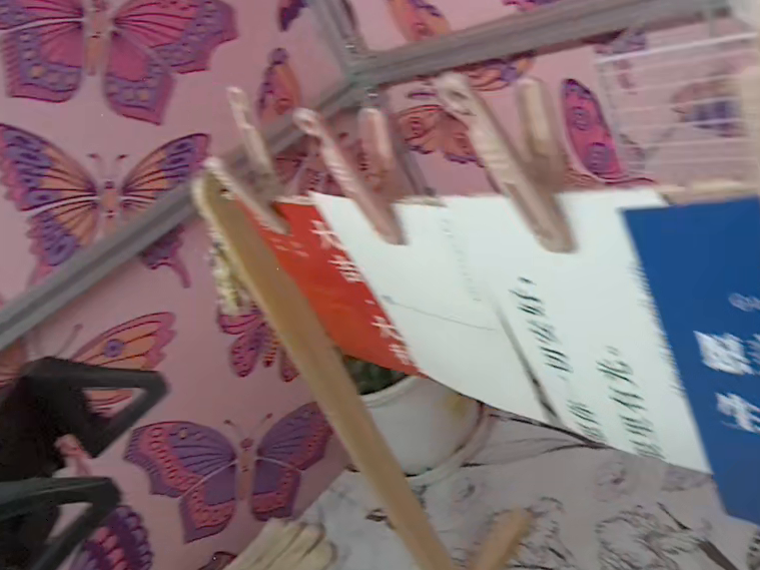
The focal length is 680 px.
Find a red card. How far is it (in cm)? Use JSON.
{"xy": [311, 253], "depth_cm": 40.8}
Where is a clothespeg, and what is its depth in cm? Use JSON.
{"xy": [525, 169], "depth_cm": 23.5}
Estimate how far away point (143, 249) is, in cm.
78.6
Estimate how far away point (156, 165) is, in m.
0.788
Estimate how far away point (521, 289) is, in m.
0.296
